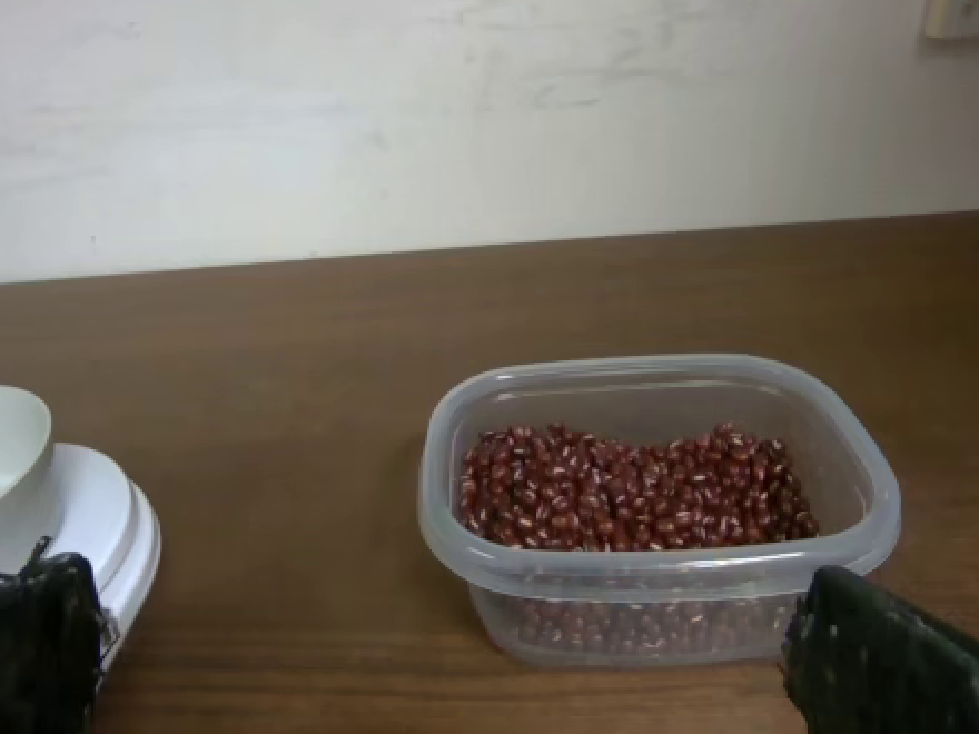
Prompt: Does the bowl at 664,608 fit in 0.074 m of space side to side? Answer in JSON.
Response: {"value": false}

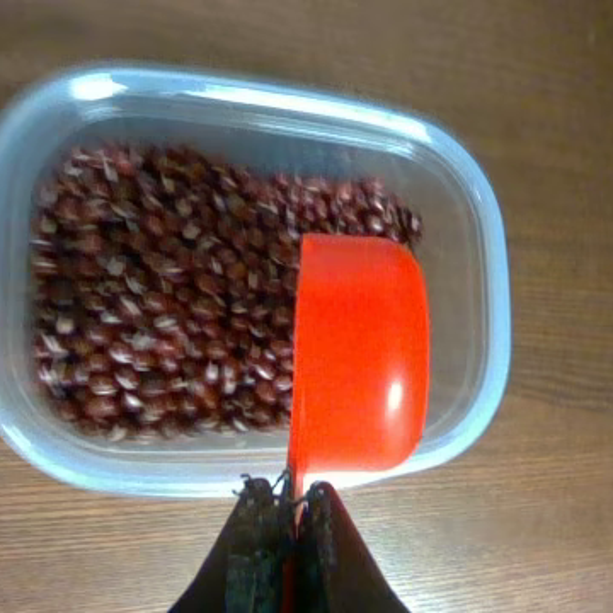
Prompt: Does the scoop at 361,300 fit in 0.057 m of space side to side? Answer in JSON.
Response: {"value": true}

